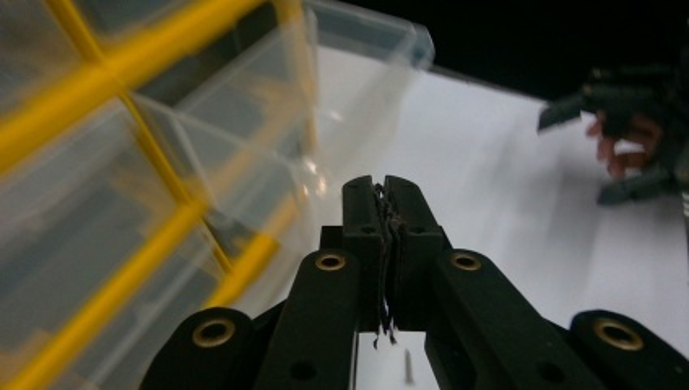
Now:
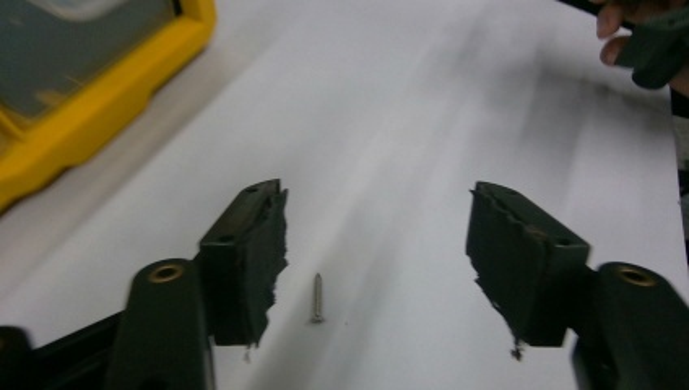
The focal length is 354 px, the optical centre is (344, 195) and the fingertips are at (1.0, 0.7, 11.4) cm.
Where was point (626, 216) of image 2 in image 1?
[639, 298]
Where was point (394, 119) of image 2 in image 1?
[449, 227]
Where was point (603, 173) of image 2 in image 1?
[619, 262]
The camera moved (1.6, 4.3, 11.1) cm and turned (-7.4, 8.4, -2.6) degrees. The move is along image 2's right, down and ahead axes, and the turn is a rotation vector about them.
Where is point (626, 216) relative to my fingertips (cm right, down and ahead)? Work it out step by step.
In image 1: (639, 298)
Lens distortion: small
Without the rotation = (639, 298) rotated by (7.4, -8.4, 2.6) degrees = (550, 253)
Parallax in x = 550 - 626 = -76 px
Pixels from centre = 550 - 344 = 206 px
Depth = (focal length * move right - pixels from centre * move ahead) / parallax = (354 * 1.6 - 206 * 11.1) / (-76) = (566.4 - 2286.6) / (-76) = -1720.2 / (-76) = 22.6 cm
Right of the camera ≈ 18.2 cm
Down from the camera ≈ 1.4 cm
From the fingertips = (right, down, depth) - fingertips = (18.2, 1.4, 22.6) - (1.0, 0.7, 11.4) = (17.2, 0.7, 11.2) cm
Would closing now pinch that exact spot? no
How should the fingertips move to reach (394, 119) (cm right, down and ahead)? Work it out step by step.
In image 1: (449, 227)
Lens distortion: small
Without the rotation = (449, 227) rotated by (7.4, -8.4, 2.6) degrees = (394, 184)
Parallax in y = 184 - 119 = 65 px
Pixels from centre = 184 - 195 = -11 px
Depth = (focal length * move down - pixels from centre * move ahead) / parallax = (354 * 4.3 - (-11) * 11.1) / 65 = (1522.2 - (-122.1)) / 65 = 1644.3 / 65 = 25.3 cm
Right of the camera = (x - centre x) * depth / focal length = (394 - 344) * 25.3 / 354 = 3.6 cm
Down from the camera = (y - centre y) * depth / focal length = (119 - 195) * 25.3 / 354 = -5.4 cm
From the fingertips = (right, down, depth) - fingertips = (3.6, -5.4, 25.3) - (1.0, 0.7, 11.4) = (2.6, -6.1, 13.9) cm
Would closing now pinch that exact spot? no
